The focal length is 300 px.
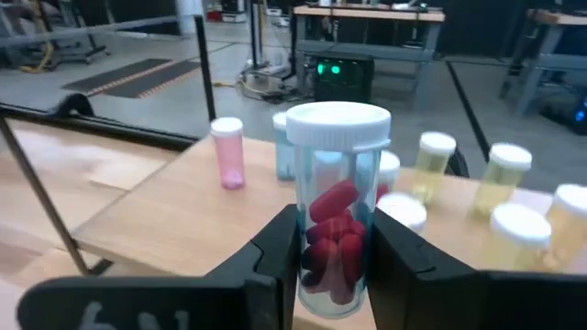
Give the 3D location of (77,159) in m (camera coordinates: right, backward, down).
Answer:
(-0.302, -0.403, -0.010)

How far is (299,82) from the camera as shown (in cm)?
310.9

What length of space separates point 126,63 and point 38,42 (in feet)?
3.58

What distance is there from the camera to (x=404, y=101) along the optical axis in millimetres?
3012

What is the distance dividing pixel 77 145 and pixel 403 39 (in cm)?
270.0

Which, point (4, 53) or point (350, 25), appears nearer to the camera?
point (350, 25)

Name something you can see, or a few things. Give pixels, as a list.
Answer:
- clear white-capped medicine bottle (335,211)

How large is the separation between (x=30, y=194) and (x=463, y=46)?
4862 millimetres

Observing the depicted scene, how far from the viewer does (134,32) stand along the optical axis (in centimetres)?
519.0

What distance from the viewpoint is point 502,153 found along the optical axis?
0.721 feet

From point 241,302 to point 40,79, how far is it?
469.2cm

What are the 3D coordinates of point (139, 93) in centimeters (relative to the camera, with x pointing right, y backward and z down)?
(-165.0, -308.1, -77.6)

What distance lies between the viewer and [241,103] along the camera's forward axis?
2.91 metres

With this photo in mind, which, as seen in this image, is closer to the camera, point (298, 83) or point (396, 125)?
point (396, 125)

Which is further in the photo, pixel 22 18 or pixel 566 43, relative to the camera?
pixel 22 18

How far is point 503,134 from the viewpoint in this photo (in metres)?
2.42

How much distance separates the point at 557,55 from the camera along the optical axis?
8.011 feet

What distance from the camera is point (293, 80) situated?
3.46 meters
